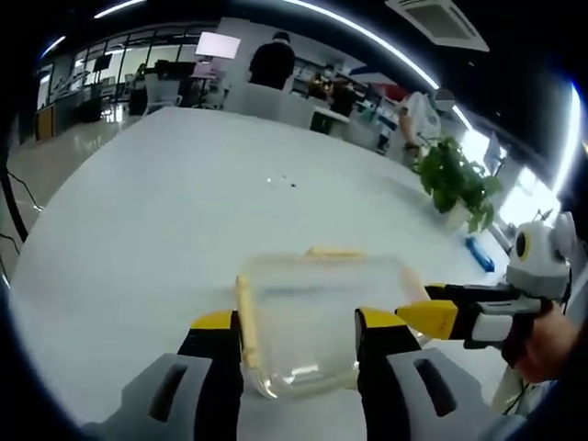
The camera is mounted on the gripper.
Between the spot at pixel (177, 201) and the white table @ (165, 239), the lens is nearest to the white table @ (165, 239).
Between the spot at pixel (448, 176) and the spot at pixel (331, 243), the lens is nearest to the spot at pixel (331, 243).
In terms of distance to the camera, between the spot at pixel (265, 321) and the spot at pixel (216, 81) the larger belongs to the spot at pixel (216, 81).
